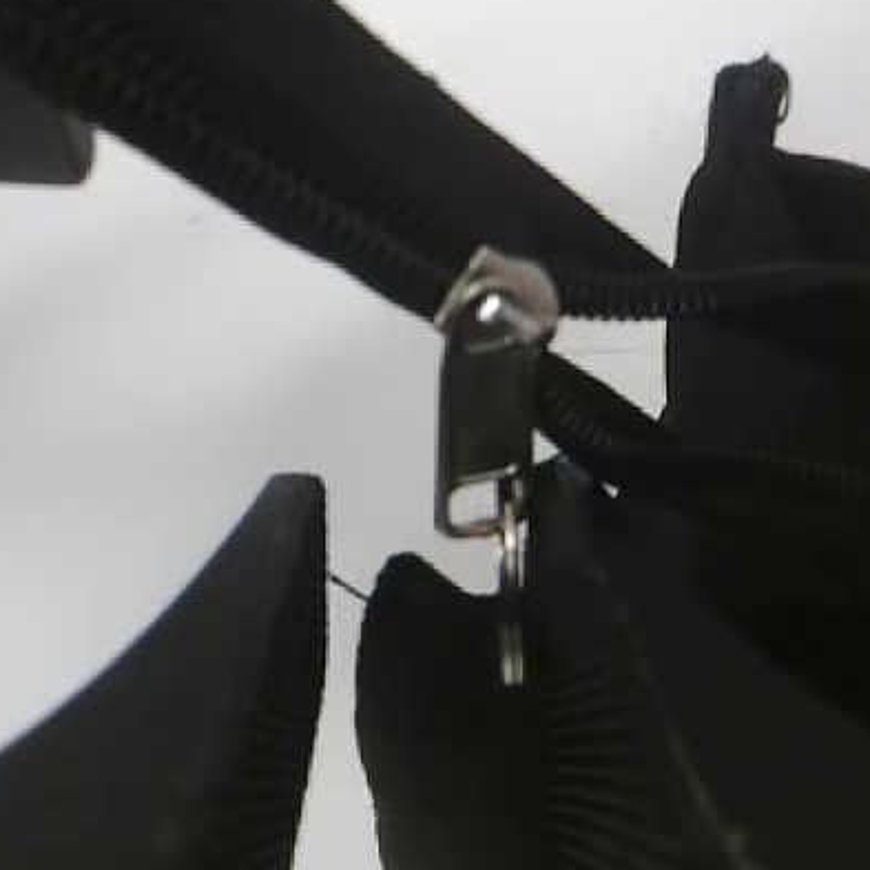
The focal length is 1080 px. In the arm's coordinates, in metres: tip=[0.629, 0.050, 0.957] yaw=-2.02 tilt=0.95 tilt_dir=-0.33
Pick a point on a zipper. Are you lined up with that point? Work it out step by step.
Zipper: at (490, 399)
Going straight down, the gripper lands at: (522, 758)
Gap right in the picture ≈ 0.010 m (measured in the arm's xy plane; from this camera angle, the point appears left of the landing spot)
Gap up in the picture ≈ 0.010 m
Picture right, in the arm's axes = (cos(yaw), sin(yaw)) = (cos(-2.02), sin(-2.02)) = (-0.434, -0.901)
Picture up, in the arm's axes = (-sin(yaw), cos(yaw)) = (0.901, -0.434)
Move = gap right × picture right + gap up × picture up = 0.010 × (-0.434, -0.901) + 0.010 × (0.901, -0.434) = (0.005, -0.013) m
Target = tip + move = (0.629, 0.050) + (0.005, -0.013) = (0.634, 0.037) m
Length of the move = √(0.005² + (-0.013)²) = 0.014 m
Lined up (within 0.02 m)? 0.014 < 0.02, so yes
